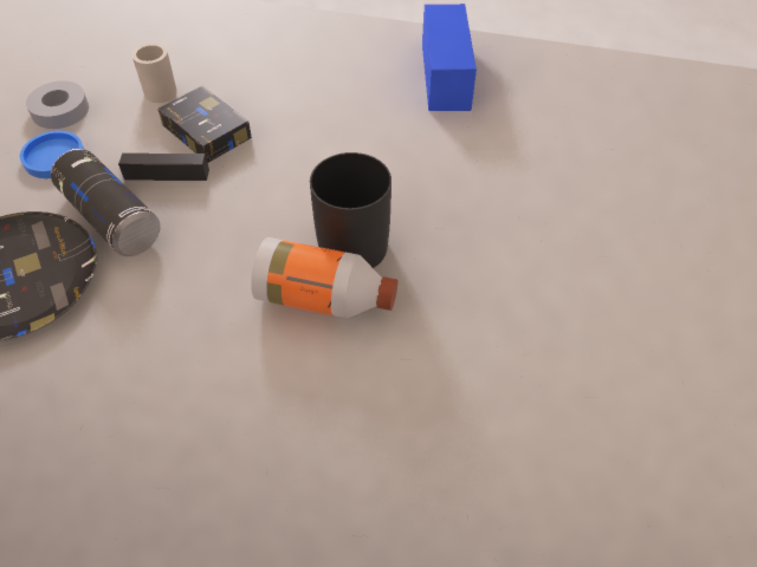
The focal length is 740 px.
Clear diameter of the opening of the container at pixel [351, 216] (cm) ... 7 cm
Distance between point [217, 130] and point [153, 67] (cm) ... 12 cm
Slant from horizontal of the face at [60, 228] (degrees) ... 20°
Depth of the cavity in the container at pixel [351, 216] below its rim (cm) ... 9 cm
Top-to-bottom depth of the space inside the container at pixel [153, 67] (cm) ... 5 cm
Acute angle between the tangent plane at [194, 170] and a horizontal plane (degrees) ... 89°
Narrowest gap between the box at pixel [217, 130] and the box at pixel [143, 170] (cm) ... 1 cm
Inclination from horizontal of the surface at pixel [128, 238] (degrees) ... 90°
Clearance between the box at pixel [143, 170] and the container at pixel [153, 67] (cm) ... 12 cm
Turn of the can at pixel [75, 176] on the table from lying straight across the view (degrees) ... 47°
